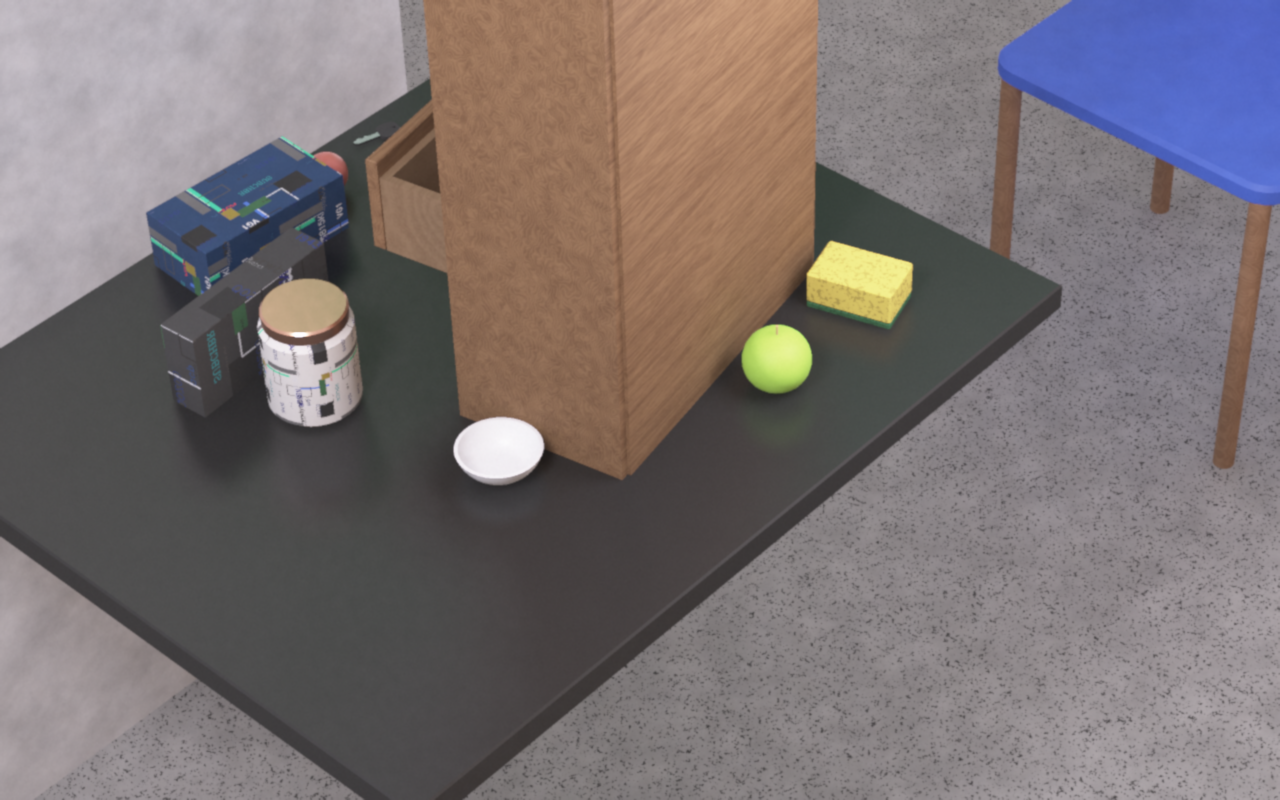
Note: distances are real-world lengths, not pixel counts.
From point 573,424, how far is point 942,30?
214.7cm

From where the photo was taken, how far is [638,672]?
357.5cm

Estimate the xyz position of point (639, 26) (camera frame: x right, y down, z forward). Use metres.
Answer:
(0.000, -0.295, 2.319)

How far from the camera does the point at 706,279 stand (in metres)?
2.597

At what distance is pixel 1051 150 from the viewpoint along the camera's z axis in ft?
14.236

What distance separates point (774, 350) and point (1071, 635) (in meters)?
1.101

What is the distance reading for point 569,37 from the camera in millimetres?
2302

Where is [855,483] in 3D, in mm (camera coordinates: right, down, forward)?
(280, 108, 3815)

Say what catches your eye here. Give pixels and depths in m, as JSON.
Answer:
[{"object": "jar", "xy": [309, 353], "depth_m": 2.592}]

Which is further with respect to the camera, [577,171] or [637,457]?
[637,457]

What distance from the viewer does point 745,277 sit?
267.2cm

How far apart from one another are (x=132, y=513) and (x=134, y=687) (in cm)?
96.6

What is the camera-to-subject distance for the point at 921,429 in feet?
12.761

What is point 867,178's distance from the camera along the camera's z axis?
430.0cm

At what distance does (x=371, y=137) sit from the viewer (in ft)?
9.770

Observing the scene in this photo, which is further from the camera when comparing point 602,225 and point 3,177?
point 3,177

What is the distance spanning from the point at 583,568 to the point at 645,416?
15.6 centimetres
